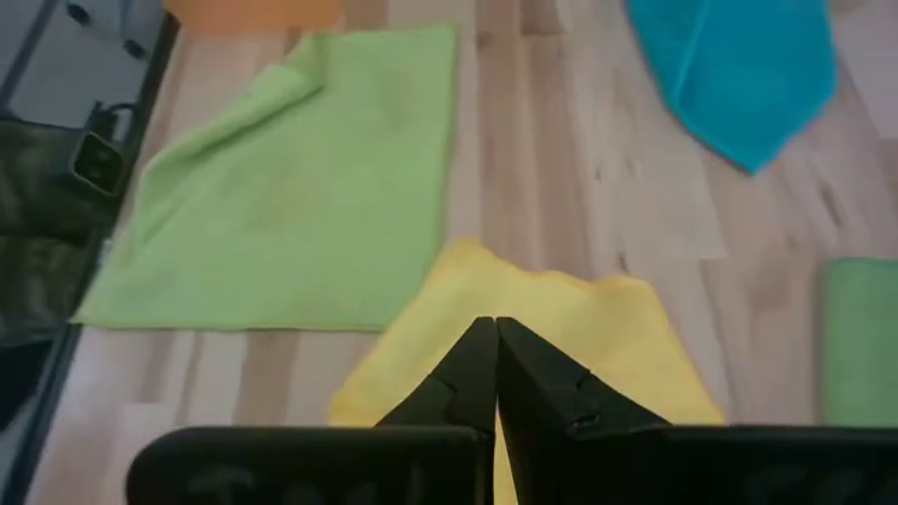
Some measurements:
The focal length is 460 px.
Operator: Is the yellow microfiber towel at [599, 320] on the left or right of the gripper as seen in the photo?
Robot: right
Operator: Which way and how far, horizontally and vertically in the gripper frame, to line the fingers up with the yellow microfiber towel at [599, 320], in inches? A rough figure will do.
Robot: right 4 inches, down 4 inches
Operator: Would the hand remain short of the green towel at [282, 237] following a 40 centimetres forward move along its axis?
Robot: no
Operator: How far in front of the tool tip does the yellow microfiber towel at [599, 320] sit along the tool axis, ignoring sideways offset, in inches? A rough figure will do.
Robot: about 7 inches
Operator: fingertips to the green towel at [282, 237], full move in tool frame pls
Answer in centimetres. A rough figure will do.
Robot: left 15 centimetres, down 6 centimetres, forward 25 centimetres
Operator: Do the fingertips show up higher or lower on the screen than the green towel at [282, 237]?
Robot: lower
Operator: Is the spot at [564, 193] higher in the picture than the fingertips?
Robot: yes
